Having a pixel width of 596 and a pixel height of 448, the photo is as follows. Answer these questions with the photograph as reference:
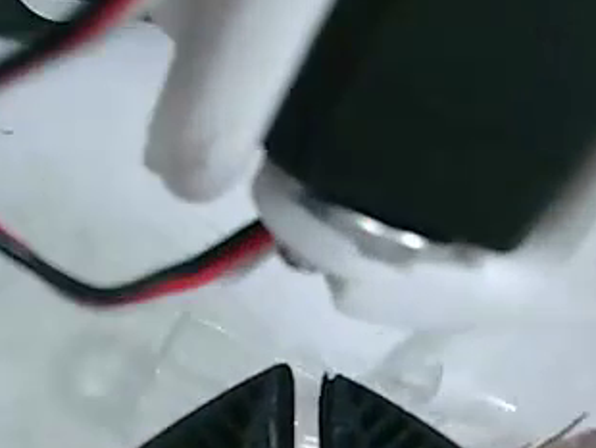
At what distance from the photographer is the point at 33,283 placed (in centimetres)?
34.7

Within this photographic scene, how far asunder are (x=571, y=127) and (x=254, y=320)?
303mm

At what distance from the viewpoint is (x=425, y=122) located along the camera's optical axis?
3.50 inches

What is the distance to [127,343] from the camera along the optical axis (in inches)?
13.44

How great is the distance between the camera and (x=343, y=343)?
0.405 metres

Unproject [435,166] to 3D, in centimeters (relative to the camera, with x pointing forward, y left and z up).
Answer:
(9.1, -1.5, 0.6)

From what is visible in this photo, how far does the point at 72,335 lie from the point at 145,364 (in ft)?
0.095

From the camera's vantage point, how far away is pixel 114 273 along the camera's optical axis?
0.370 meters

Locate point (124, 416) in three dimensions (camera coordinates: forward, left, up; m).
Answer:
(0.314, 0.062, -0.069)

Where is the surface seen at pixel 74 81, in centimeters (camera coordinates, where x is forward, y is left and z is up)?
(47.6, 11.8, 7.5)

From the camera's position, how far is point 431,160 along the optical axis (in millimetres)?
91

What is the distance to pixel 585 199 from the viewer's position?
9.6 cm

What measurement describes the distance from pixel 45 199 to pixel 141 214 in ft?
0.136

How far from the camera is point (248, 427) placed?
11.7 cm

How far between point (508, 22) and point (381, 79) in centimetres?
1.4

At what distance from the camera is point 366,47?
0.085 m

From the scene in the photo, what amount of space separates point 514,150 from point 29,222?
0.311m
